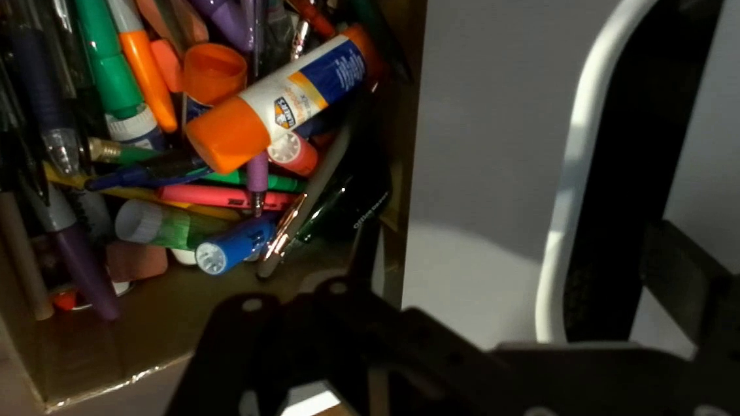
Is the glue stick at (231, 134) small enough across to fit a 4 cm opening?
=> yes
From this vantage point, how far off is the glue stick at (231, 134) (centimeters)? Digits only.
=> 21
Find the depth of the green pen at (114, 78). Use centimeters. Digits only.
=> 22
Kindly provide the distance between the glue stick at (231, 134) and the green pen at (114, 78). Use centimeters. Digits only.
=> 6
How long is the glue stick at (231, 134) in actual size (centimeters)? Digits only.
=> 10
